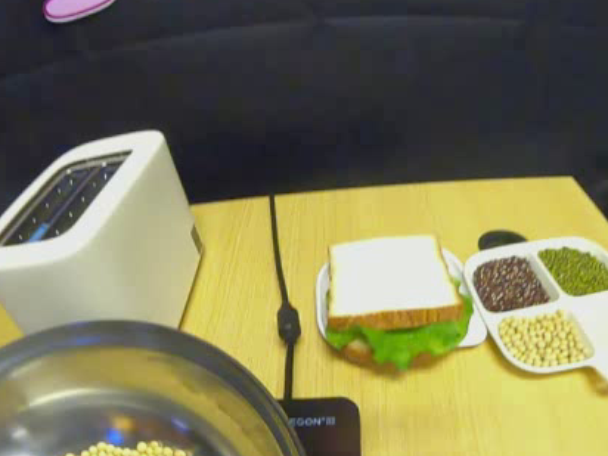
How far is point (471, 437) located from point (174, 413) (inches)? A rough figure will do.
Roughly 8 inches.
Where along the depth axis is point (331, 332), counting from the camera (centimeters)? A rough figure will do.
It's roughly 36 centimeters from the lens.
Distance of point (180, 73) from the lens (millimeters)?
It's roughly 662 millimeters from the lens.
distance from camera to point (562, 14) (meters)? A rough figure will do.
Its depth is about 0.59 meters.
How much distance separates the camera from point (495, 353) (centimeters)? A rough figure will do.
It's roughly 34 centimeters from the lens.
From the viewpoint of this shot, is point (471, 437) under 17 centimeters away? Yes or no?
No.
